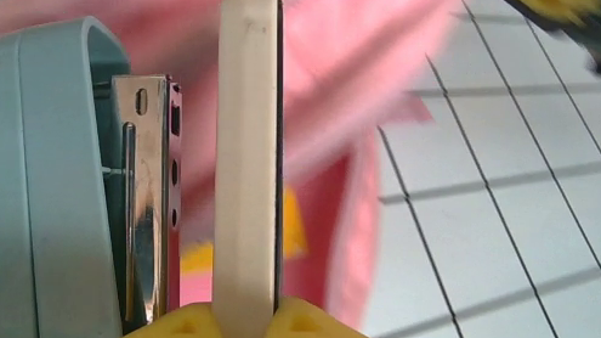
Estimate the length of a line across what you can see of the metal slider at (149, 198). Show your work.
Real size ≈ 1.1 cm
Edge pixels: (125, 199), (178, 197)
Apparent size = √((178 − 125)² + (199 − 197)²) = 53 px
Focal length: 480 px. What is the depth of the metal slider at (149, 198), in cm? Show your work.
Depth = focal length × real size ÷ apparent size = 480 × 1.1 ÷ 53 = 10.0 cm
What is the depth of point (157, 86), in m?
0.106
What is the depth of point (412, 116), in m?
0.453
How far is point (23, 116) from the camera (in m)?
0.101
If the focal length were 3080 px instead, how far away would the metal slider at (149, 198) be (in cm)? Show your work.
Depth = focal length × real size ÷ apparent size = 3080 × 1.1 ÷ 53 = 63.9 cm
